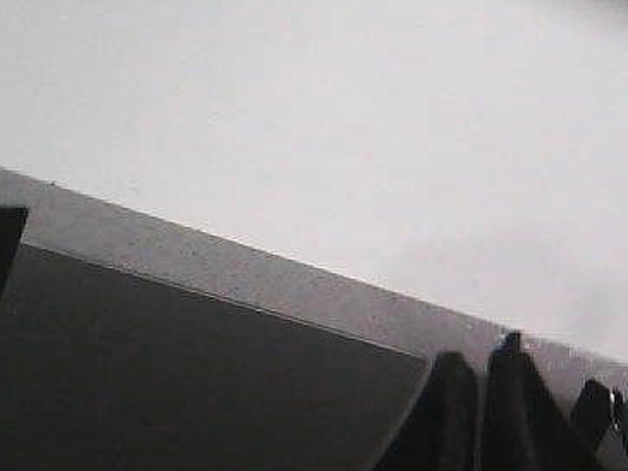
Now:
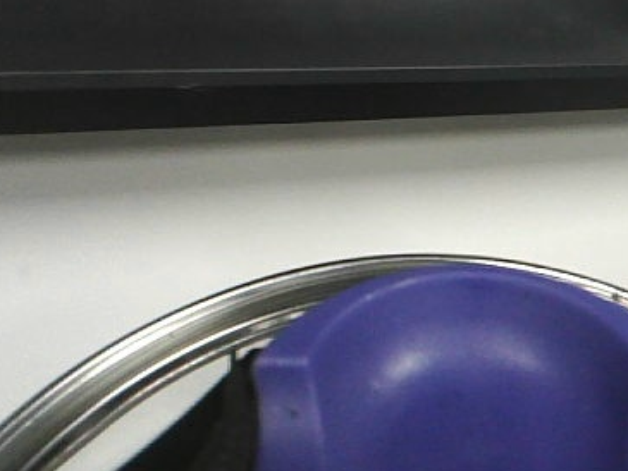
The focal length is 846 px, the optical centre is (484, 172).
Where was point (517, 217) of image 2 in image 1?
out of view
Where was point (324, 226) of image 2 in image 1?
out of view
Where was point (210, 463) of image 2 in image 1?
on the gripper
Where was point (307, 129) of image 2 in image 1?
out of view
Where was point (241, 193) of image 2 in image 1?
out of view
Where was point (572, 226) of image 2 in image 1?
out of view
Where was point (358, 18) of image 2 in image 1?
out of view
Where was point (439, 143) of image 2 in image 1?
out of view
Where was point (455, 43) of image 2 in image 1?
out of view
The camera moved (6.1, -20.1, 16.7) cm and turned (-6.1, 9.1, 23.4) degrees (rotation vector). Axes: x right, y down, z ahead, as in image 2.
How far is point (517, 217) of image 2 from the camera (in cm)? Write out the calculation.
Match in image 1: out of view, so can't triangulate
Estimated depth ~ 47.0 cm
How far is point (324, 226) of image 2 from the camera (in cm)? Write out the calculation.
Match in image 1: out of view, so can't triangulate
Estimated depth ~ 41.7 cm
